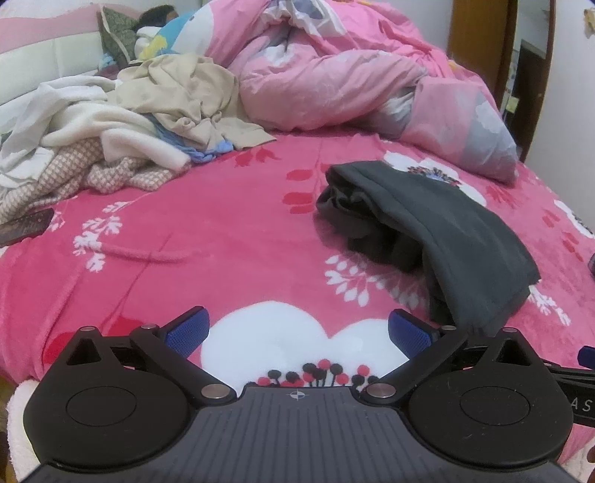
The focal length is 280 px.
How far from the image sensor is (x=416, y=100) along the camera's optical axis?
2.011 feet

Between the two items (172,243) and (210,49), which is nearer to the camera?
(172,243)

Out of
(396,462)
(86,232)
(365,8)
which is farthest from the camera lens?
(365,8)

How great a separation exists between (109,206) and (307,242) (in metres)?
0.330

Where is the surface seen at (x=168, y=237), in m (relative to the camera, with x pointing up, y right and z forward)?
(0.005, -0.166, 0.323)

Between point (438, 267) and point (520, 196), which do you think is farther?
point (520, 196)

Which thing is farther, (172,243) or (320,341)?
(172,243)

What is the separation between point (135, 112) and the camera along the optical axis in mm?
414

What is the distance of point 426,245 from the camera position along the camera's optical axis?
0.731 feet

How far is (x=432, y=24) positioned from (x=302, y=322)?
283.5 cm

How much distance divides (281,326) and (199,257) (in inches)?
5.17

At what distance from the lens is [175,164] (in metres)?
0.459

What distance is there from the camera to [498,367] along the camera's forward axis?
5.4 cm

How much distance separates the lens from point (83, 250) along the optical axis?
283mm

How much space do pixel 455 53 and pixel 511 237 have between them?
239.6 centimetres

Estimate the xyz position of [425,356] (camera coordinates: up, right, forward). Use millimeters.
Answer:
(-33, 37, 67)

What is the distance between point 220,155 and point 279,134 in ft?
0.629

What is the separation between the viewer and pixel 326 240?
0.338 metres

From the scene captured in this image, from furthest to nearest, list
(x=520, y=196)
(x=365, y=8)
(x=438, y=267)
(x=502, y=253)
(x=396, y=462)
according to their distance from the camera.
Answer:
(x=365, y=8)
(x=520, y=196)
(x=502, y=253)
(x=438, y=267)
(x=396, y=462)

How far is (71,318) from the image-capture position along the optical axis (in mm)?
206

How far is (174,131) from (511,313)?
1.985 ft

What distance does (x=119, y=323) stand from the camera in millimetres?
215

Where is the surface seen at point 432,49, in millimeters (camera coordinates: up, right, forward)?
(788, 554, 815)
